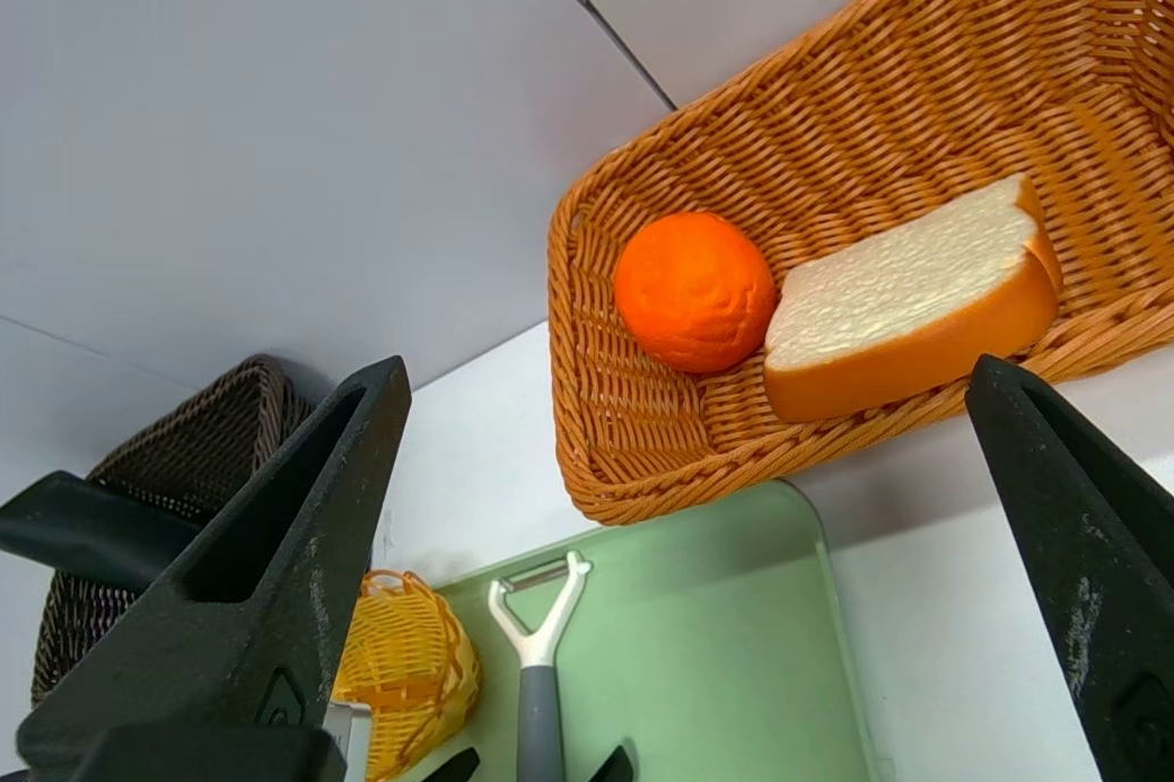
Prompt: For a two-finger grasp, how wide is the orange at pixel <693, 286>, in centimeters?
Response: Approximately 6.9 centimeters.

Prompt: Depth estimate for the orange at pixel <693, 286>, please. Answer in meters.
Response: Somewhere near 0.328 meters.

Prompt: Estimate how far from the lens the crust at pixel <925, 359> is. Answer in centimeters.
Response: The depth is 22.8 centimeters.

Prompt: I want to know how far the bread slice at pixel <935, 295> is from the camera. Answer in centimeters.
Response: 23.9 centimeters from the camera.

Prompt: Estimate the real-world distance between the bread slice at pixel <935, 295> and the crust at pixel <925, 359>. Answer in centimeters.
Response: Looks like 2.5 centimeters.

